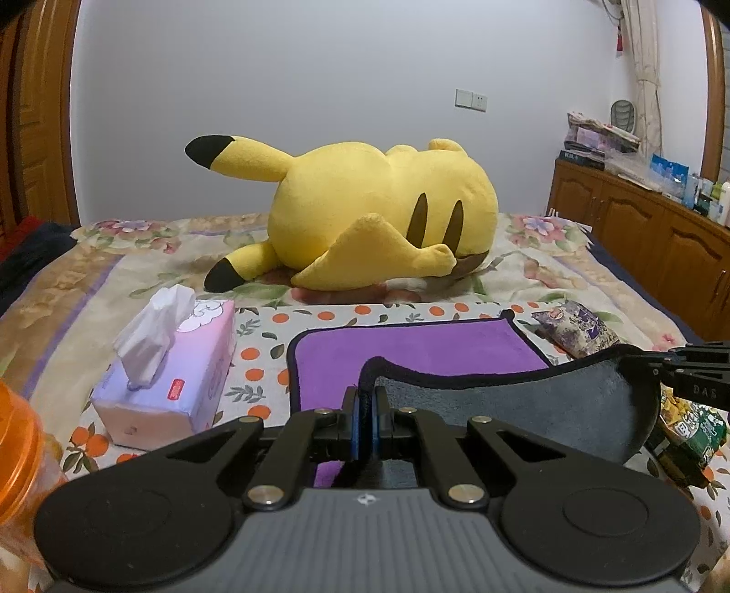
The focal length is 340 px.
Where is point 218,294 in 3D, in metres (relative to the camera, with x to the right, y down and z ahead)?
(-0.231, -0.032, 0.487)

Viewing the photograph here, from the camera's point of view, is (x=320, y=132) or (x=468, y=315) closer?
(x=468, y=315)

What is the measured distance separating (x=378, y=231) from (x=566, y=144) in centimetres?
178.2

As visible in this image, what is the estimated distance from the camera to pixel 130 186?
1.243 metres

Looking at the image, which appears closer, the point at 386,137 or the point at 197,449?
the point at 197,449

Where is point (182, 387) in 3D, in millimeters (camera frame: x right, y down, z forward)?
(-134, 52, 215)

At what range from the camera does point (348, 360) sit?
1.138ft

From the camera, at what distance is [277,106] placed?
1233 millimetres

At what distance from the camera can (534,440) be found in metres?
0.079

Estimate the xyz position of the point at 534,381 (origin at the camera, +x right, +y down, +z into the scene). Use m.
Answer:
(0.125, 0.049, 0.230)

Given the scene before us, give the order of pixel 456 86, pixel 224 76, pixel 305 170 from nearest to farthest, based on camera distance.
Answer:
1. pixel 305 170
2. pixel 224 76
3. pixel 456 86

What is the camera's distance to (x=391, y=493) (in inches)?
2.39

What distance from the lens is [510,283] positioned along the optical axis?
0.603 m

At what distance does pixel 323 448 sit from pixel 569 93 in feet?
7.041

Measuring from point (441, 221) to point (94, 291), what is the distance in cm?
57.2

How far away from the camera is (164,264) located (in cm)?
54.7

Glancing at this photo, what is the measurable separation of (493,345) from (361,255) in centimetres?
20.0

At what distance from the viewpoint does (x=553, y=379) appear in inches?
9.11

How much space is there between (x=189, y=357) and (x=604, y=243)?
5.648ft

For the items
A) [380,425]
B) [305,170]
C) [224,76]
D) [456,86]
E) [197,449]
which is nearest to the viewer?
[197,449]

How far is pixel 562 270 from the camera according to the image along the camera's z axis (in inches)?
27.47

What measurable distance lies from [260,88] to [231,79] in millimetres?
141

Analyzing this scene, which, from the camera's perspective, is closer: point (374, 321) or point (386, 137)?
point (374, 321)
